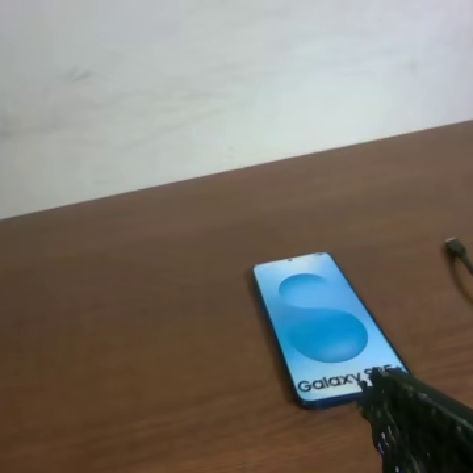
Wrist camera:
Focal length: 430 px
How far does the TCP still need to travel forward to reach the level of the phone seen at (334, 346)?
171 mm
Is the phone seen at (334, 346) sitting left or right of the fingertips?
right
